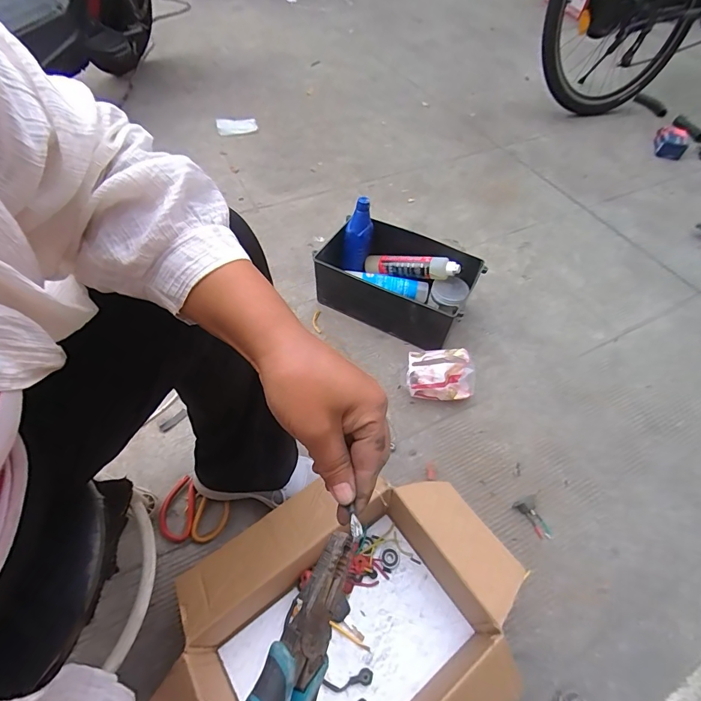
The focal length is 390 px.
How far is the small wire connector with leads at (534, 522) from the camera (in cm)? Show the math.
Edges: (518, 502), (551, 538)
Real size: about 8.3 cm
Size in pixels = sqrt((551 - 518)^2 + (538 - 502)^2) = 49 px
Distance from the camera = focal length * real size / size in pixels = 390 * 8.3 / 49 = 66.1 cm
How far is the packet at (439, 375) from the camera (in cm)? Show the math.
Edges: (406, 374), (473, 374)
Real size: about 13.5 cm
Size in pixels = 473 - 406 = 67 px
Distance from the camera = focal length * real size / size in pixels = 390 * 13.5 / 67 = 78.6 cm
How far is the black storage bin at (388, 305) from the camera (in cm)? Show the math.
Edges: (316, 253), (459, 316)
Real size: about 35.5 cm
Size in pixels = sqrt((459 - 316)^2 + (316 - 253)^2) = 156 px
Distance from the camera = focal length * real size / size in pixels = 390 * 35.5 / 156 = 88.8 cm
